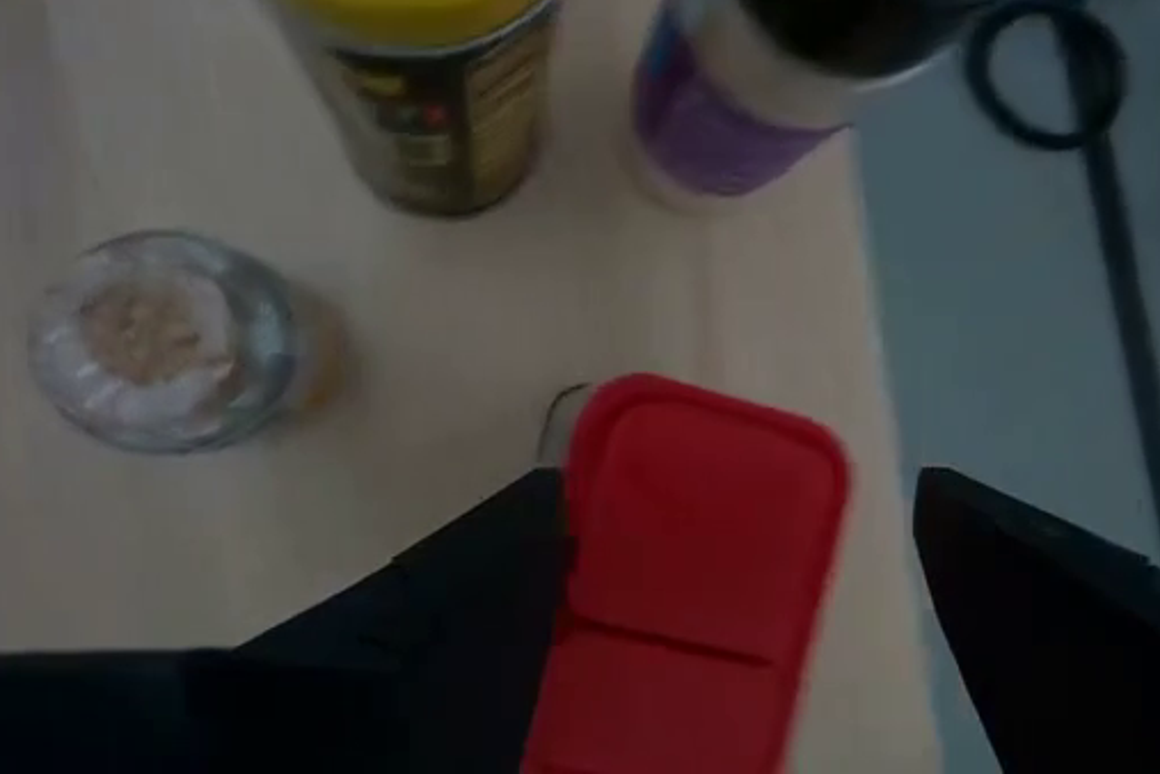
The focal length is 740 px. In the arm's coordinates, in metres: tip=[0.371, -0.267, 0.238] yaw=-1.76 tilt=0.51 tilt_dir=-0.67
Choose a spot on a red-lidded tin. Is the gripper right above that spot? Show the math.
Red-lidded tin: at (689, 550)
Spot straight below the gripper: (727, 487)
Error right in the image ≈ -0.006 m
Error up in the image ≈ -0.009 m
Image right, in the arm's axes = (cos(yaw), sin(yaw)) = (cos(-1.76), sin(-1.76)) = (-0.188, -0.982)
Image up, in the arm's axes = (-sin(yaw), cos(yaw)) = (0.982, -0.188)
Move = error right · image right + error up · image up = -0.006 · (-0.188, -0.982) + (-0.009) · (0.982, -0.188) = (-0.008, 0.008) m
New position = tip + move = (0.371, -0.267) + (-0.008, 0.008) = (0.363, -0.259) m
Length of the move = √((-0.008)² + 0.008²) = 0.011 m
Lined up (within 0.02 m)? 0.011 < 0.02, so yes
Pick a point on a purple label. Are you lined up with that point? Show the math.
Purple label: at (740, 147)
Spot straight below the gripper: (727, 487)
Error right in the image ≈ 0.011 m
Error up in the image ≈ 0.065 m
Image right, in the arm's axes = (cos(yaw), sin(yaw)) = (cos(-1.76), sin(-1.76)) = (-0.188, -0.982)
Image up, in the arm's axes = (-sin(yaw), cos(yaw)) = (0.982, -0.188)
Move = error right · image right + error up · image up = 0.011 · (-0.188, -0.982) + 0.065 · (0.982, -0.188) = (0.062, -0.023) m
New position = tip + move = (0.371, -0.267) + (0.062, -0.023) = (0.433, -0.290) m
Length of the move = √(0.062² + (-0.023)²) = 0.066 m
Lined up (within 0.02 m)? 0.066 ≥ 0.02, so no
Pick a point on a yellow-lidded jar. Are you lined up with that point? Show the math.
Yellow-lidded jar: at (424, 65)
Spot straight below the gripper: (727, 487)
Error right in the image ≈ -0.047 m
Error up in the image ≈ 0.057 m
Image right, in the arm's axes = (cos(yaw), sin(yaw)) = (cos(-1.76), sin(-1.76)) = (-0.188, -0.982)
Image up, in the arm's axes = (-sin(yaw), cos(yaw)) = (0.982, -0.188)
Move = error right · image right + error up · image up = -0.047 · (-0.188, -0.982) + 0.057 · (0.982, -0.188) = (0.065, 0.035) m
New position = tip + move = (0.371, -0.267) + (0.065, 0.035) = (0.436, -0.232) m
Length of the move = √(0.065² + 0.035²) = 0.074 m
Lined up (within 0.02 m)? 0.074 ≥ 0.02, so no
